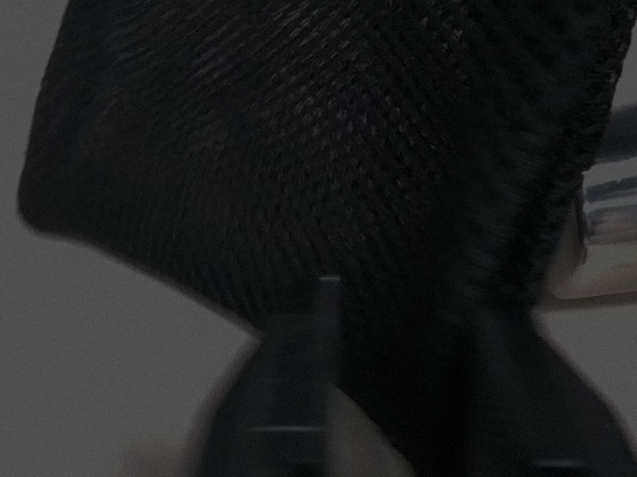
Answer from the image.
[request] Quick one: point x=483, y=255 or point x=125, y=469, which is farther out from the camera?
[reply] point x=125, y=469
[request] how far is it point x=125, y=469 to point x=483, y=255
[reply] 0.075 m
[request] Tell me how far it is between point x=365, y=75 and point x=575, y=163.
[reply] 0.044 m
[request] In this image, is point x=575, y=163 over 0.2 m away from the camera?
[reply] no
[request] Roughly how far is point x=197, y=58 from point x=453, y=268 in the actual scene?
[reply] 0.087 m
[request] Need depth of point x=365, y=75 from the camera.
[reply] 0.108 m
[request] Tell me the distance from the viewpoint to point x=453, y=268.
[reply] 0.082 m
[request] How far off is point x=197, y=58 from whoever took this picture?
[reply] 0.136 m
